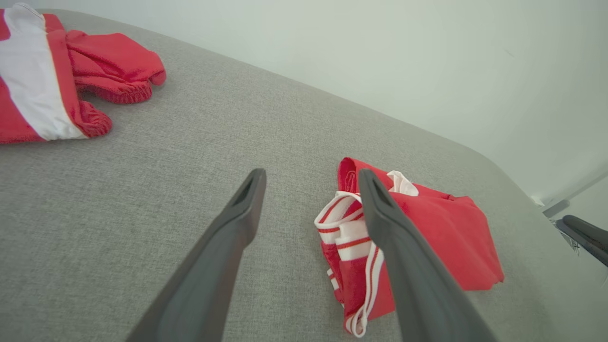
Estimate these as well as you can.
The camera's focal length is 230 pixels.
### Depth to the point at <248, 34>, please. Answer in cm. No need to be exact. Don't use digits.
fifty-three centimetres

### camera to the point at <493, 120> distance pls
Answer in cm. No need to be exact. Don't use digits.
seventy centimetres

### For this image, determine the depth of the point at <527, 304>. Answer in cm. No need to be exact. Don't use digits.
twenty-seven centimetres

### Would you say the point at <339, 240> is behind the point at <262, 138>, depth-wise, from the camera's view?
no

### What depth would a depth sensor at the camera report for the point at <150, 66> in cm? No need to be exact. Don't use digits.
twenty-three centimetres

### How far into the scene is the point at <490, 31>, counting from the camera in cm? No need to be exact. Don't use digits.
fifty-four centimetres

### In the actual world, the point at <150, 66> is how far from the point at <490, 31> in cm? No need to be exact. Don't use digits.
seventy-two centimetres

